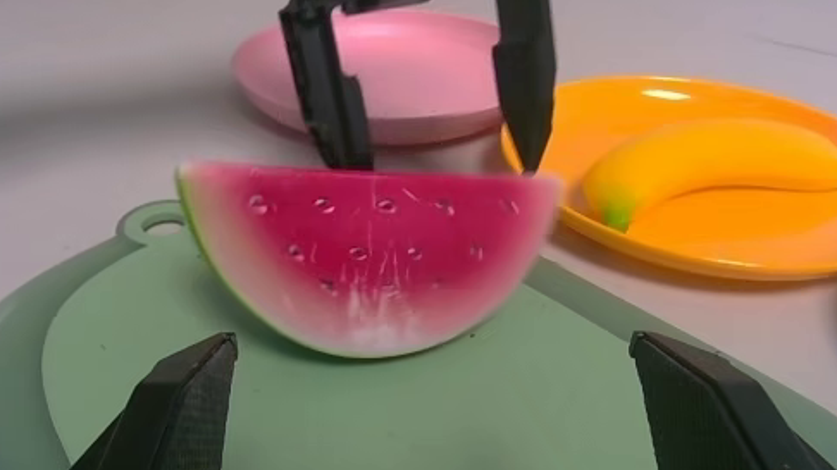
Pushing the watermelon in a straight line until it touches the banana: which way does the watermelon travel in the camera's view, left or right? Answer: right
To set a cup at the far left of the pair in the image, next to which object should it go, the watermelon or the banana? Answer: the watermelon
